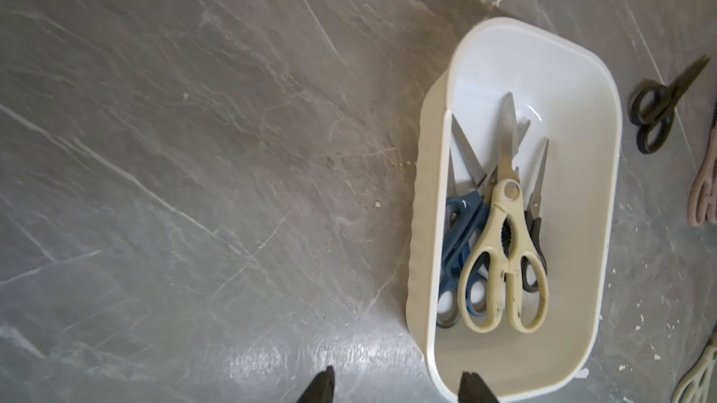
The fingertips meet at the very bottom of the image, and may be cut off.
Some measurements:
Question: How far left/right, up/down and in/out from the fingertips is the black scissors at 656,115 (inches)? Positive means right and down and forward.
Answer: [+12.4, -2.3, +11.3]

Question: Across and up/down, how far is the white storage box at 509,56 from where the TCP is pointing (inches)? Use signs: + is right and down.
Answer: [+3.4, -4.2]

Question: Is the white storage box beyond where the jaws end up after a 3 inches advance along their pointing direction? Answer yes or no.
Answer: yes

